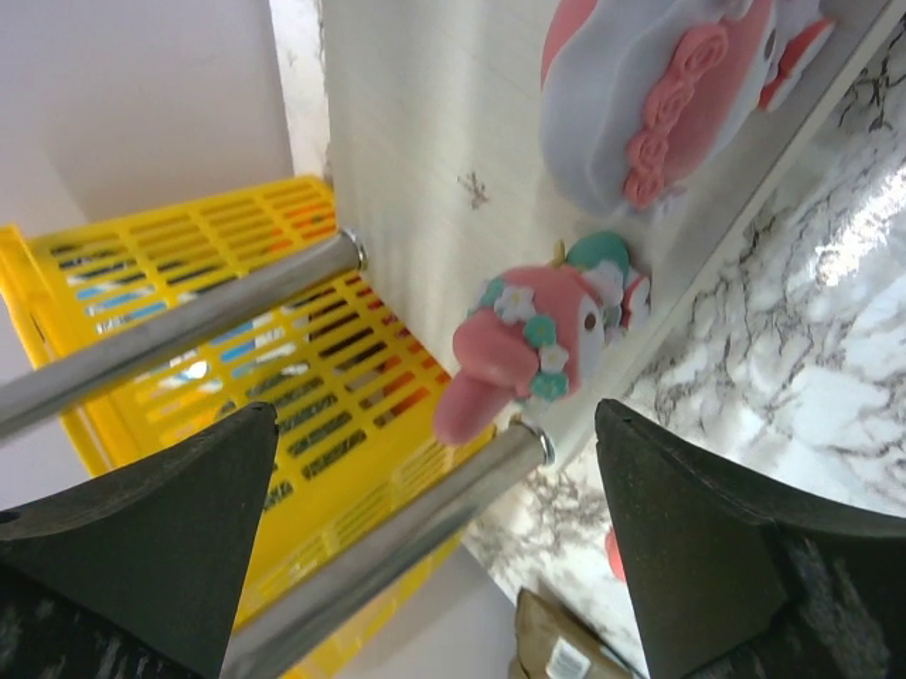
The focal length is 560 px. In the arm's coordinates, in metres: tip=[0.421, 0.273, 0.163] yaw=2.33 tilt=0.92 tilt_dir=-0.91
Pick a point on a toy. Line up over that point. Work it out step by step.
Toy: pixel (542, 321)
Spot straight below the gripper: (479, 387)
Offset right in the image ≈ 0.004 m
Offset up in the image ≈ 0.017 m
Image right, in the arm's axes = (cos(yaw), sin(yaw)) = (cos(2.33), sin(2.33)) = (-0.688, 0.725)
Image up, in the arm's axes = (-sin(yaw), cos(yaw)) = (-0.725, -0.688)
Move = offset right * image right + offset up * image up = 0.004 * (-0.688, 0.725) + 0.017 * (-0.725, -0.688) = (-0.015, -0.009) m
Target = tip + move = (0.421, 0.273) + (-0.015, -0.009) = (0.406, 0.264) m
Length of the move = sqrt((-0.015)^2 + (-0.009)^2) = 0.017 m
Lined up to begin with (within 0.02 m)? 0.017 < 0.02, so yes
